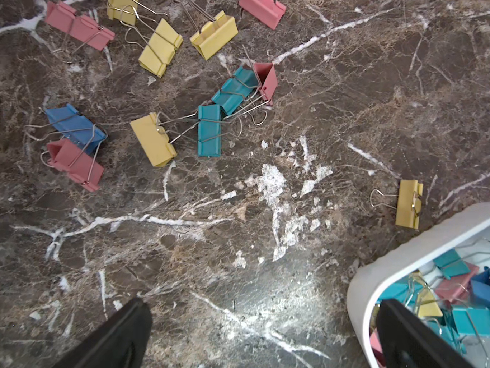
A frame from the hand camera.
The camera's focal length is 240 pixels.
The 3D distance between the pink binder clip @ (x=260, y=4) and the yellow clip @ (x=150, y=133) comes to 18.3 centimeters.
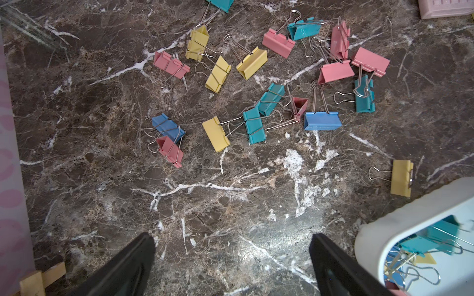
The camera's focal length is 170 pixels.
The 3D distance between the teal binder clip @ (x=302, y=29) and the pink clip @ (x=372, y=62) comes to 12.2 centimeters.
